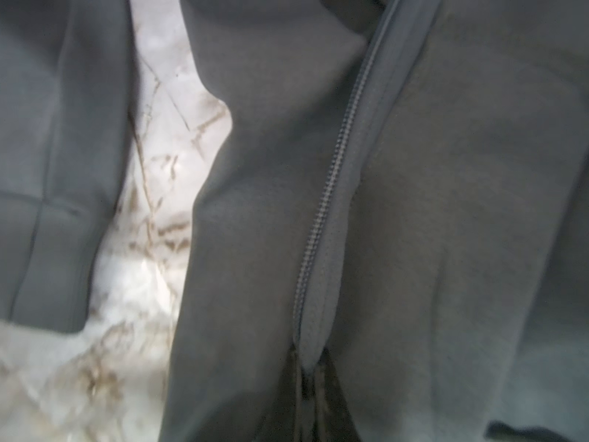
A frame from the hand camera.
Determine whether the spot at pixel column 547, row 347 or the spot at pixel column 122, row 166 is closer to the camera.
the spot at pixel column 547, row 347
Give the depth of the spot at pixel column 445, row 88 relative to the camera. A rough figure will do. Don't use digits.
seventy-eight millimetres
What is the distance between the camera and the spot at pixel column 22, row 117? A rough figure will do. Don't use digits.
one hundred seven millimetres
